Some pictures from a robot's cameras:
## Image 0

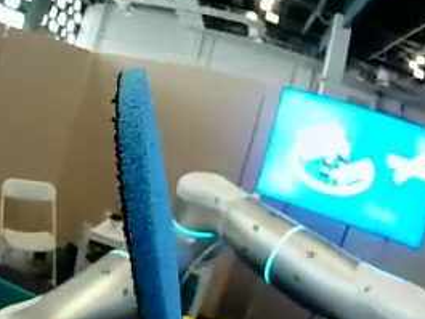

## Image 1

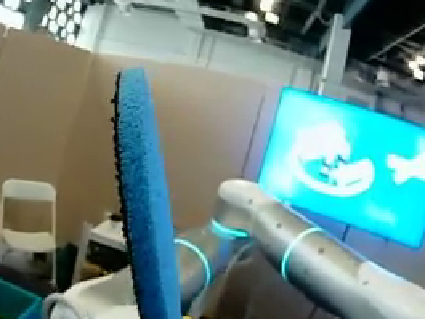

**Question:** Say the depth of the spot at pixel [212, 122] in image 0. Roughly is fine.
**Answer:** 2.4 meters

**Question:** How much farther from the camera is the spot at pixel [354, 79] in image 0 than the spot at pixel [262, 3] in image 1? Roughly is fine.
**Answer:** 1.1 meters

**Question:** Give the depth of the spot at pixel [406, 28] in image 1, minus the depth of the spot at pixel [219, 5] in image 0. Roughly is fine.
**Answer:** -1.9 meters

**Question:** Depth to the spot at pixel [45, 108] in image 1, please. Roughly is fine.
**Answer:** 2.4 meters

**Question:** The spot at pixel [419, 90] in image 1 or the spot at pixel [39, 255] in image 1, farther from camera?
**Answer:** The spot at pixel [419, 90] in image 1

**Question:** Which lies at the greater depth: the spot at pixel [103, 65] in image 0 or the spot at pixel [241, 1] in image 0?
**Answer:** The spot at pixel [241, 1] in image 0

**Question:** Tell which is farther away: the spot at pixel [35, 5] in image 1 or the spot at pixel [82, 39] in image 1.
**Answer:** The spot at pixel [82, 39] in image 1

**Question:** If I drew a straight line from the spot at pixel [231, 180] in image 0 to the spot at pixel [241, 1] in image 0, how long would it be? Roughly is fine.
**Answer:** 5.0 meters

